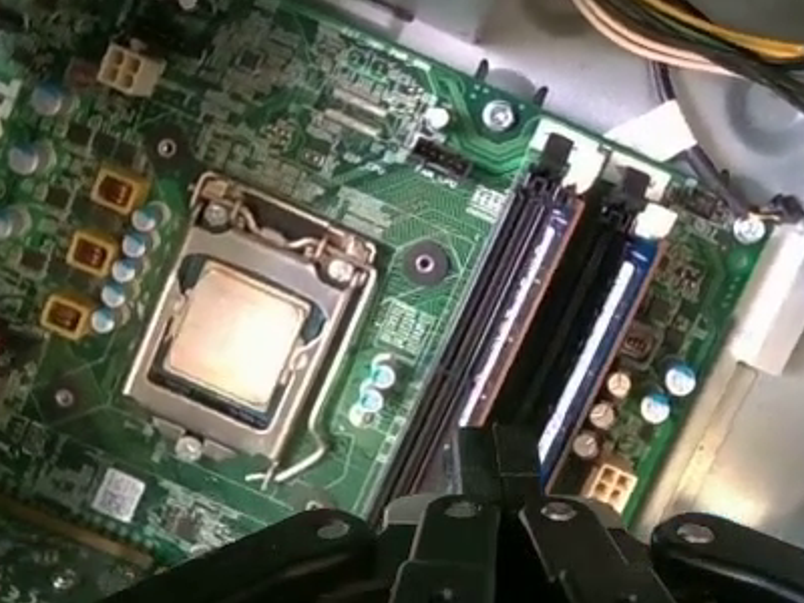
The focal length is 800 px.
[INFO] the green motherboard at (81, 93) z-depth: 21.0 cm.
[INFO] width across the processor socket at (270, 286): 5.0 cm.
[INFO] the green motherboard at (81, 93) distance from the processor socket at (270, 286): 7.2 cm.
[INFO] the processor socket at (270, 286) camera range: 21.0 cm.
